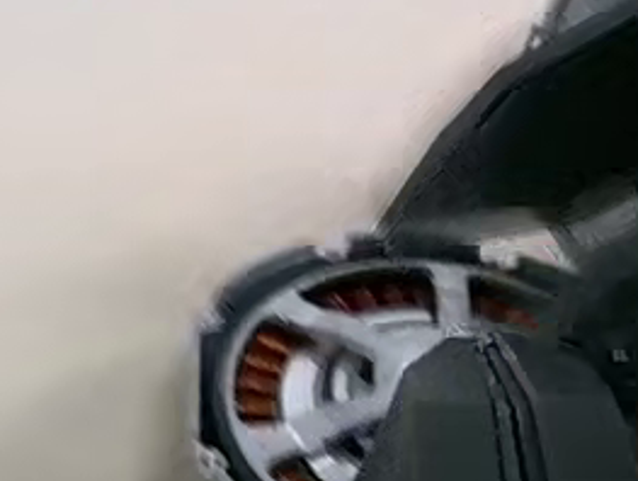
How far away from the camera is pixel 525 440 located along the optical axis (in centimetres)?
7.1

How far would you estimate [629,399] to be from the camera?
0.080m

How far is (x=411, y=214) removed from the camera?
0.463 ft

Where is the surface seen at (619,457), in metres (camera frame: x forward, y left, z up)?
(0.071, -0.023, -0.017)

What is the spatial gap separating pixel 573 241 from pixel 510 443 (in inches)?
2.89

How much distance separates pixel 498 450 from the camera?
7.0 cm

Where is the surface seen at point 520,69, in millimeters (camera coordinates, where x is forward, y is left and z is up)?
(132, -28, 24)

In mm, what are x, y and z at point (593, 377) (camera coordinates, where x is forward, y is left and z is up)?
(82, -24, -12)

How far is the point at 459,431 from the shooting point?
0.073 meters

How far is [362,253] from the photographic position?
0.165m

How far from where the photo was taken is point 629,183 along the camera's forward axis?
136mm

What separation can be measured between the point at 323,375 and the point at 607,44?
0.062 metres

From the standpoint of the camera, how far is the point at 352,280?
0.160 m

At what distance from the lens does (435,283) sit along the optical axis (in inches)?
6.36
